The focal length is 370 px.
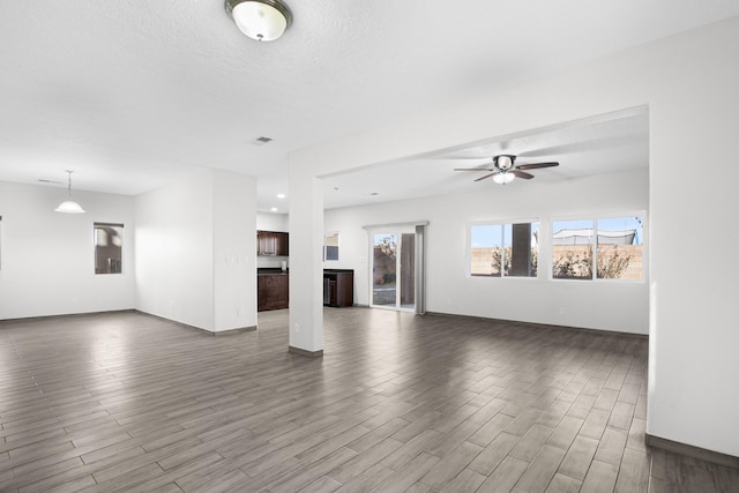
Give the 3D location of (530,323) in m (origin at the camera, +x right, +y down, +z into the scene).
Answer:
(3.08, 1.48, 7.11)

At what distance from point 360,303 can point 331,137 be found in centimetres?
622

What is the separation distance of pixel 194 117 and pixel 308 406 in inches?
122

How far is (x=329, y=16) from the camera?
2.27 metres

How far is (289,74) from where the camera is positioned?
2973 millimetres

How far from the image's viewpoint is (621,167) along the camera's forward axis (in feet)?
19.5

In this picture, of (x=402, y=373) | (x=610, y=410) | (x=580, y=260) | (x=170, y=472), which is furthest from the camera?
(x=580, y=260)

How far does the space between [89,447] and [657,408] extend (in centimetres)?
387

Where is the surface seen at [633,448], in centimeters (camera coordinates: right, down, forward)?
(180, 138, 255)

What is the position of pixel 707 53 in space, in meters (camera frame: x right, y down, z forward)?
(2.16, -1.23, 2.38)

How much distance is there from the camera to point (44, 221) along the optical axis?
762cm

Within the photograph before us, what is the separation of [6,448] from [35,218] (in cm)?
685

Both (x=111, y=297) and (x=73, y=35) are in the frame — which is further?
(x=111, y=297)

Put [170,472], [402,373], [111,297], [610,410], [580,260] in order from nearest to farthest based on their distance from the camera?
[170,472] → [610,410] → [402,373] → [580,260] → [111,297]

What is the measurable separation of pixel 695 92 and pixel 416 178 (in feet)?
14.7

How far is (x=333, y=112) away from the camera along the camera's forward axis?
3746 mm

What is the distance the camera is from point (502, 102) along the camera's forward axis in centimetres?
319

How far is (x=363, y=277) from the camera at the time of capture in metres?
10.0

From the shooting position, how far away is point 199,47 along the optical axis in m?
2.59

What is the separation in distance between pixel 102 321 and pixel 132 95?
5948 millimetres

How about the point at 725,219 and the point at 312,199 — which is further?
the point at 312,199

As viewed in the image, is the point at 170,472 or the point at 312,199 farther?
the point at 312,199

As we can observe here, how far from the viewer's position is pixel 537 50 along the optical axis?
2.63 metres
